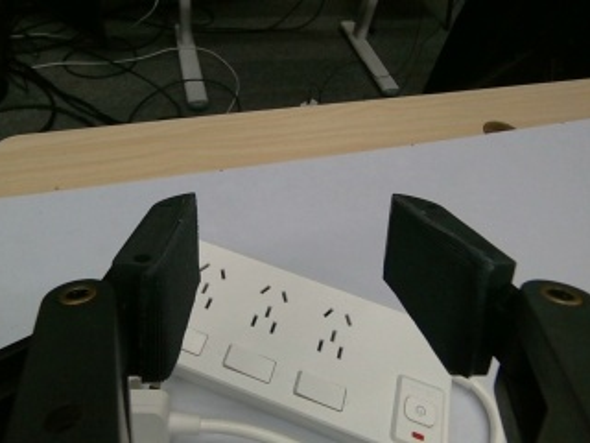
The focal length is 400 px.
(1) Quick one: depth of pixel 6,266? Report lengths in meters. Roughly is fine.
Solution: From where the picture was taken, pixel 6,266 is about 0.27 meters away.
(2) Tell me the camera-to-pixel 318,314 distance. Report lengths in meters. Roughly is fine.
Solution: In this image, the depth of pixel 318,314 is roughly 0.26 meters.
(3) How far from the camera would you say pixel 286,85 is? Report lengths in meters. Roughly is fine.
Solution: The depth of pixel 286,85 is 1.42 meters.
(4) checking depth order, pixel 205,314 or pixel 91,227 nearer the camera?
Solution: Depth-wise, of pixel 205,314 and pixel 91,227, the nearer is pixel 205,314.
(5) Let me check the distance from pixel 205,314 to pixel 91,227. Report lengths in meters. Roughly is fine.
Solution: Measured in 3D, the distance from pixel 205,314 to pixel 91,227 is 0.12 meters.
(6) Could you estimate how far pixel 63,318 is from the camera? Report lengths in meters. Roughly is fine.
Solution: The camera is separated from pixel 63,318 by 0.06 meters.
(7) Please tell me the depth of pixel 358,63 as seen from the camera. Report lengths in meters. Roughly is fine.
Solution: In camera coordinates, pixel 358,63 has a depth of 1.58 meters.
